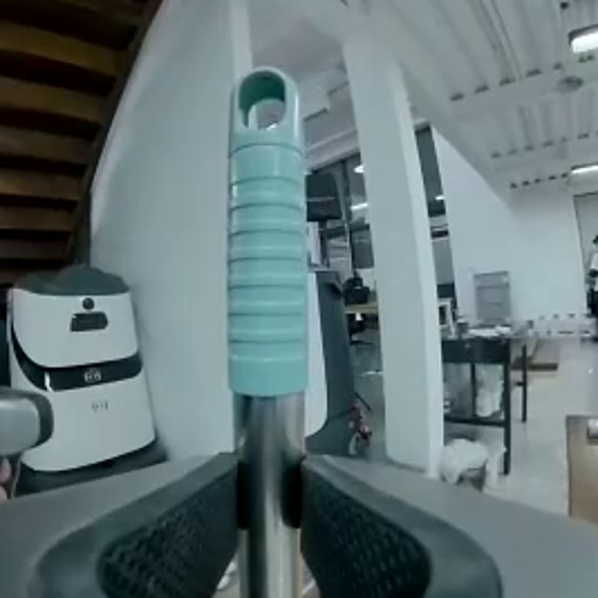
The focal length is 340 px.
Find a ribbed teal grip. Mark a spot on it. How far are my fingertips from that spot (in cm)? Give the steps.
Where the fingertips would meet: at (253, 442), depth ≈ 10.7 cm
Ribbed teal grip: at (265, 157), depth ≈ 9.8 cm
Forward = object depth - fingertip depth = 9.8 - 10.7 = -0.9 cm
Right of the fingertips ≈ 0.4 cm
Down from the fingertips ≈ -9.1 cm
Distance = √(forward² + right² + down²) = √((-0.9)² + 0.4² + (-9.1)²) = 9.2 cm
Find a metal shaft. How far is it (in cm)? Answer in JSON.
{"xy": [269, 480], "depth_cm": 9.5}
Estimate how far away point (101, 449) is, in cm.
122.9
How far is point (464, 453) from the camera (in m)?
1.449
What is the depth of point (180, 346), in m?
1.380
